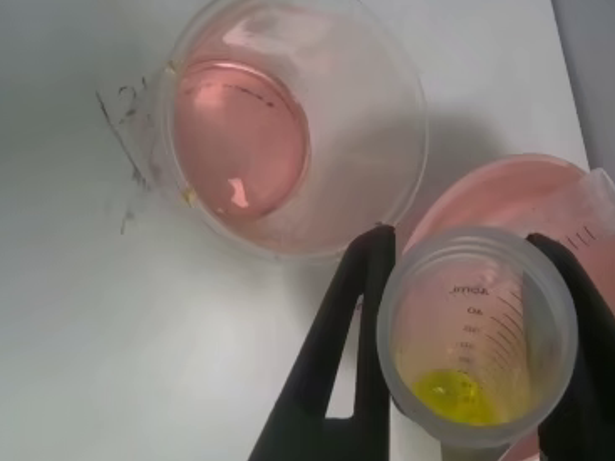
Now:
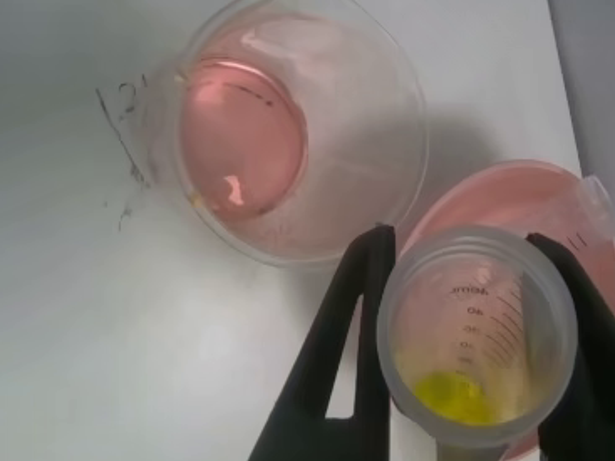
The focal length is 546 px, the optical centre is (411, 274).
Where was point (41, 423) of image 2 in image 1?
[47, 429]
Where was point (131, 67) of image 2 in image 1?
[130, 70]
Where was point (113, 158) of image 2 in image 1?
[113, 162]
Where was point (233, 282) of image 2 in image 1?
[238, 284]
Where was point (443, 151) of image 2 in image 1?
[446, 148]
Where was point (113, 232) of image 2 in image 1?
[115, 236]
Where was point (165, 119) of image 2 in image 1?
[165, 122]
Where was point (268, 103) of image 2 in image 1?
[270, 104]
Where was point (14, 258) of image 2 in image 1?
[17, 265]
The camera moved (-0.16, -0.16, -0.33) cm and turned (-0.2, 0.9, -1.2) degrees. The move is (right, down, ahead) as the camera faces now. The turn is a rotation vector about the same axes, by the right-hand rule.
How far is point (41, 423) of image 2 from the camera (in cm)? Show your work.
In image 1: (47, 429)
Lens distortion: small
Corrected for the turn = (47, 429) rotated by (0.2, -0.9, 1.2) degrees = (32, 421)
Parallax in x = 32 − 41 = -9 px, too small to triangulate
Depth by eye ≈ 22.7 cm
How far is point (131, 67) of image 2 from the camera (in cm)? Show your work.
In image 1: (130, 70)
Lens distortion: small
Corrected for the turn = (130, 70) rotated by (0.2, -0.9, 1.2) degrees = (123, 60)
Parallax in x = 123 − 131 = -8 px, too small to triangulate
Depth by eye ≈ 22.1 cm
